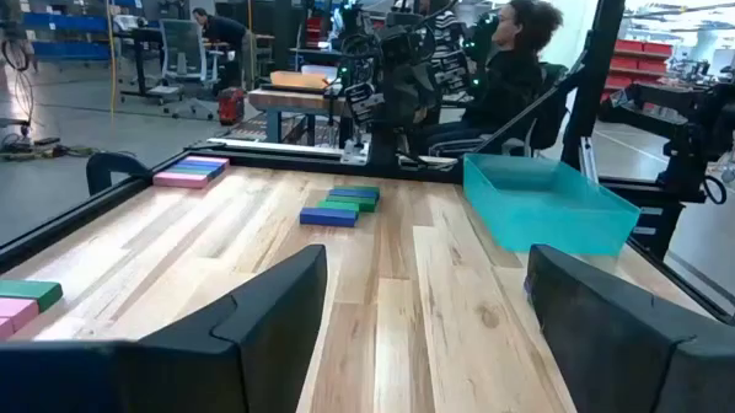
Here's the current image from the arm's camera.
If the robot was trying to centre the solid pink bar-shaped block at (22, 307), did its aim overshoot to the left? No.
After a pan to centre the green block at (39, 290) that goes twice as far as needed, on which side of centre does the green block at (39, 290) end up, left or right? Right.
